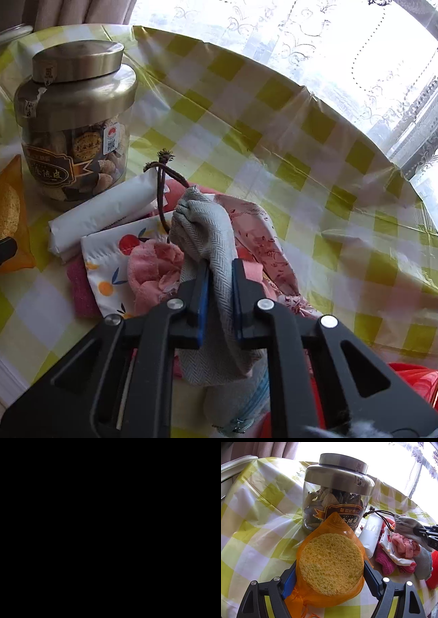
> camera to the round yellow sponge at pixel 331,564 distance pls
(Unit: inches)
roughly 3.6 in
> What depth would a depth sensor at the camera report for the metal lid at pixel 339,478, in inches?
roughly 4.2 in
> Please compute the straight-line distance between the metal lid at pixel 339,478 and the round yellow sponge at pixel 331,564. (Unit: inches)
roughly 4.2 in
> Work out how far the magenta cloth at pixel 385,560 is from the camera's viewpoint. (Unit: inches)
roughly 5.7 in
> Guess how far the point at 290,473 is from the lens. (Unit: inches)
roughly 8.9 in
> Which one is more in the foreground, the point at 405,518 or the point at 399,507?
the point at 405,518
> Looking at this photo, is the point at 396,547 farther from the camera than the point at 381,522? (yes/no)
no
